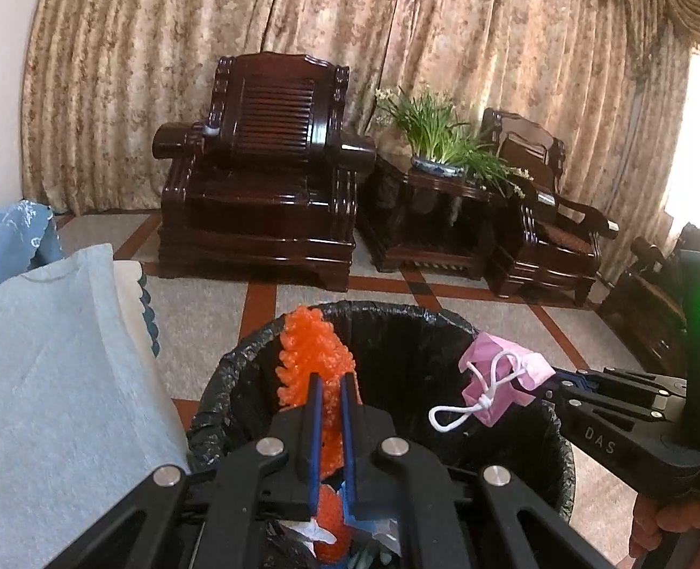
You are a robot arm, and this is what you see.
* **additional distance the spot at pixel 494,204 beyond the spot at pixel 334,223:** 0.34 m
* **the spot at pixel 172,93 camera distance:** 1.53 m
* **measured depth of the spot at pixel 230,260:** 1.25 m
* **depth of the spot at pixel 282,291:** 1.32 m
